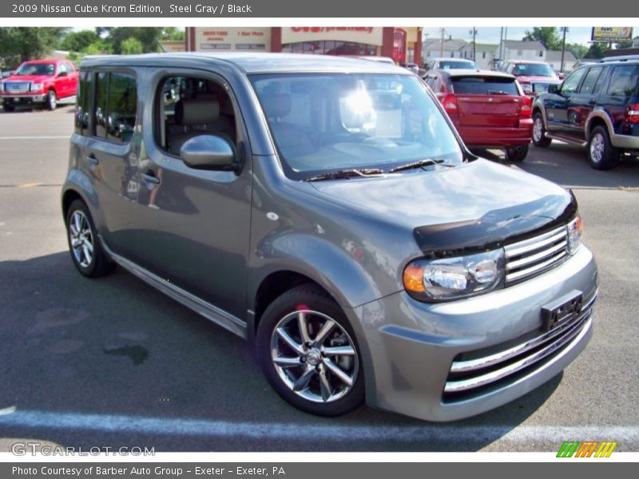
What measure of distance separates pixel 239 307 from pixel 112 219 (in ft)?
5.71

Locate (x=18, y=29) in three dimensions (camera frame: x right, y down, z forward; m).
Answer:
(-21.64, -15.09, 44.03)

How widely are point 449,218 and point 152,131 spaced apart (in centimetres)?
236

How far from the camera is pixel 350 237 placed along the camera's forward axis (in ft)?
9.84

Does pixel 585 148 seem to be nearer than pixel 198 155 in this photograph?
No

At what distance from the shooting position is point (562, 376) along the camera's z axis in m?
3.83

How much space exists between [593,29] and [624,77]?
6279 cm

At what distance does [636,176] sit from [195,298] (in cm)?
944

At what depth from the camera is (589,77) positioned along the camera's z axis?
11.7 m

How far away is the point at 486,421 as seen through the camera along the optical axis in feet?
11.1

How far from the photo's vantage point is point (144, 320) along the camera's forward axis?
470cm

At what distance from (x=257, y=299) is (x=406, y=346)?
3.53 ft

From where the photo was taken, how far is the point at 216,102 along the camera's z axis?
423 centimetres

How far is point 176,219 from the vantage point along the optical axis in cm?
407

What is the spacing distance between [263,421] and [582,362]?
2.14 m

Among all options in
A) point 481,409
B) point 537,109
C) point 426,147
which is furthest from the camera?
point 537,109

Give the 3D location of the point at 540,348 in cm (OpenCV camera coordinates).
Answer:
(114, 56, 316)

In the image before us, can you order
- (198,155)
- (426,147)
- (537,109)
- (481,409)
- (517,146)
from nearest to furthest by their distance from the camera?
(481,409), (198,155), (426,147), (517,146), (537,109)

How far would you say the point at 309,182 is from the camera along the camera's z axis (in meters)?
3.40

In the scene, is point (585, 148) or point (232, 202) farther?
point (585, 148)

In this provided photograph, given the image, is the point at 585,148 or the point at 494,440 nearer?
the point at 494,440

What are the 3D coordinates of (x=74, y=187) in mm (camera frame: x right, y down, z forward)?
(-2154, -460, 5383)

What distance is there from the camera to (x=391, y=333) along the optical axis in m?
2.86
